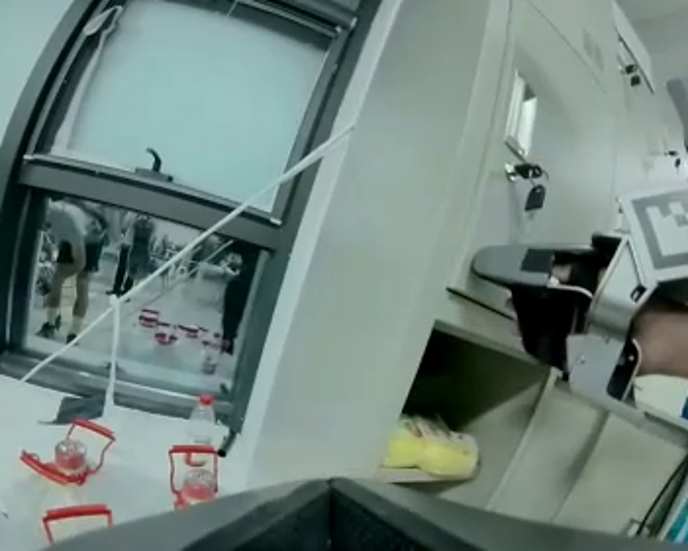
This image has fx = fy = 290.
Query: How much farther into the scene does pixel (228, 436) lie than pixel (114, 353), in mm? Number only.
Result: 308
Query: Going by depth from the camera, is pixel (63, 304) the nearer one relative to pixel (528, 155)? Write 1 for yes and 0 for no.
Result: 0
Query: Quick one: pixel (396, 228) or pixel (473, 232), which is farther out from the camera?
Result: pixel (396, 228)
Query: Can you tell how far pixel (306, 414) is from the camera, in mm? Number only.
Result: 401
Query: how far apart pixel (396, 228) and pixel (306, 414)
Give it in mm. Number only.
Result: 289
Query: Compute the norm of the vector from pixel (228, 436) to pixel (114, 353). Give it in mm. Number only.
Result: 485
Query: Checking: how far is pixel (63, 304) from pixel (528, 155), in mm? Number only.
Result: 1260
